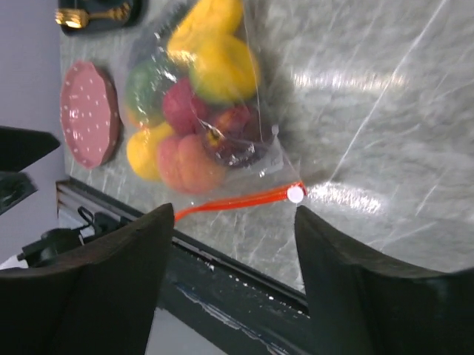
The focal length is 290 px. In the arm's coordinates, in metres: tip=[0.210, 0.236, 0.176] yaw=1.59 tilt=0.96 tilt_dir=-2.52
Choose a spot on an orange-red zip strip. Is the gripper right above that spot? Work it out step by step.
Orange-red zip strip: pixel (275, 195)
Spot straight below the gripper: (347, 177)
Gap right in the image ≈ -0.043 m
Gap up in the image ≈ -0.014 m
Image right, in the arm's axes = (cos(yaw), sin(yaw)) = (cos(1.59), sin(1.59)) = (-0.019, 1.000)
Image up, in the arm's axes = (-sin(yaw), cos(yaw)) = (-1.000, -0.019)
Move = gap right × image right + gap up × image up = -0.043 × (-0.019, 1.000) + (-0.014) × (-1.000, -0.019) = (0.015, -0.043) m
Target = tip + move = (0.210, 0.236) + (0.015, -0.043) = (0.225, 0.193) m
Distance to move = √(0.015² + (-0.043)²) = 0.046 m
Lined up (within 0.02 m)? 0.046 ≥ 0.02, so no
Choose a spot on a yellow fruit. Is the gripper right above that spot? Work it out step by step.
Yellow fruit: pixel (142, 143)
Spot straight below the gripper: (347, 177)
Gap right in the image ≈ -0.226 m
Gap up in the image ≈ 0.029 m
Image right, in the arm's axes = (cos(yaw), sin(yaw)) = (cos(1.59), sin(1.59)) = (-0.019, 1.000)
Image up, in the arm's axes = (-sin(yaw), cos(yaw)) = (-1.000, -0.019)
Move = gap right × image right + gap up × image up = -0.226 × (-0.019, 1.000) + 0.029 × (-1.000, -0.019) = (-0.025, -0.227) m
Target = tip + move = (0.210, 0.236) + (-0.025, -0.227) = (0.185, 0.009) m
Distance to move = √((-0.025)² + (-0.227)²) = 0.228 m
Lined up (within 0.02 m)? 0.228 ≥ 0.02, so no
